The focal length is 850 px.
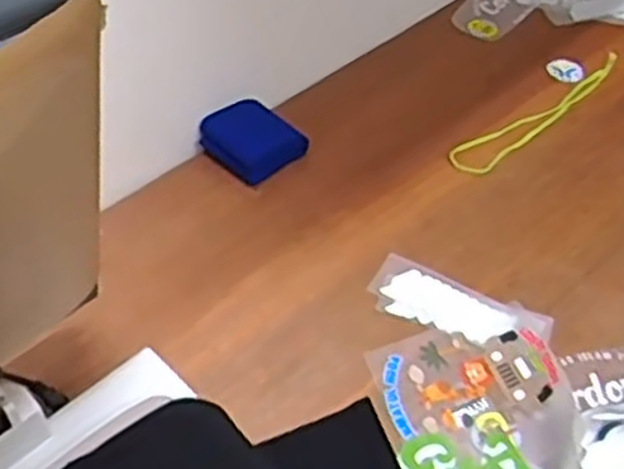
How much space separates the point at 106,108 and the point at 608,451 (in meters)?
0.69

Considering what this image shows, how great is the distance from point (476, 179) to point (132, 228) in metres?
0.46

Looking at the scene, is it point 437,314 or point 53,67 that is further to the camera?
point 437,314

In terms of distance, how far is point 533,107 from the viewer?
1261 mm

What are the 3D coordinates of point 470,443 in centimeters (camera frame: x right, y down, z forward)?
(16.4, 21.3, 89.4)

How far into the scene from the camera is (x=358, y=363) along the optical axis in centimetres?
95.5

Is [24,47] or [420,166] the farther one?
[420,166]

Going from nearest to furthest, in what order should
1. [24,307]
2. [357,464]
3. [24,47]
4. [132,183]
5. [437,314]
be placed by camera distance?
[24,47]
[24,307]
[357,464]
[437,314]
[132,183]

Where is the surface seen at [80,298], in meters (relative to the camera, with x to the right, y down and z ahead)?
(-0.224, 0.060, 0.848)

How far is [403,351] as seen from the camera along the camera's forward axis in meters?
0.97

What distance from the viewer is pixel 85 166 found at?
66.2cm

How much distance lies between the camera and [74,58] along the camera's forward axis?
0.53 metres

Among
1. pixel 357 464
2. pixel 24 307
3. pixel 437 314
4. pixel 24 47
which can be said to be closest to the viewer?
pixel 24 47

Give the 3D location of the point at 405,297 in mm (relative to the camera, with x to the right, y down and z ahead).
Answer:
(112, 73, 1015)

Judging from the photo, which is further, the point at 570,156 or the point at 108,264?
the point at 570,156

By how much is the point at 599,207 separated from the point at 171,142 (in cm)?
58.3

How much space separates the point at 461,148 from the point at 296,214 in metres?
0.25

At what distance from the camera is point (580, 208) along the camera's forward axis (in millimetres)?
1133

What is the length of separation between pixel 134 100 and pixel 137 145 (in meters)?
0.06

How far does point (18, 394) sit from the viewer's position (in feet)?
2.58

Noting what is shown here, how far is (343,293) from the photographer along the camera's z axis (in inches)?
39.92

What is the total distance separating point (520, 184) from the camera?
1144mm

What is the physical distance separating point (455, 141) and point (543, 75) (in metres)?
0.23
